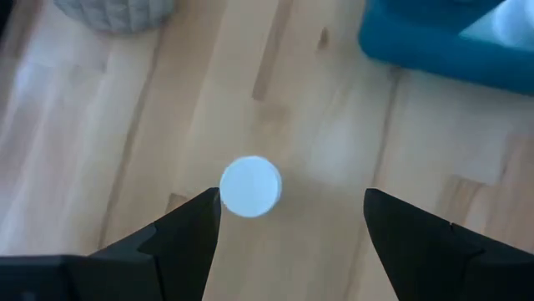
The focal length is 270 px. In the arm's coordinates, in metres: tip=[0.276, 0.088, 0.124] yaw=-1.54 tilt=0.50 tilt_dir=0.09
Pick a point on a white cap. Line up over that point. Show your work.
White cap: pixel (249, 187)
Going straight down, the gripper lands at: (286, 196)
Error right in the image ≈ -0.024 m
Error up in the image ≈ 0.007 m
Image right, in the arm's axes = (cos(yaw), sin(yaw)) = (cos(-1.54), sin(-1.54)) = (0.031, -1.000)
Image up, in the arm's axes = (-sin(yaw), cos(yaw)) = (1.000, 0.031)
Move = error right × image right + error up × image up = -0.024 × (0.031, -1.000) + 0.007 × (1.000, 0.031) = (0.006, 0.024) m
New position = tip + move = (0.276, 0.088) + (0.006, 0.024) = (0.282, 0.112) m
Length of the move = √(0.006² + 0.024²) = 0.025 m
Already lined up (within 0.02 m)? 0.025 ≥ 0.02, so no
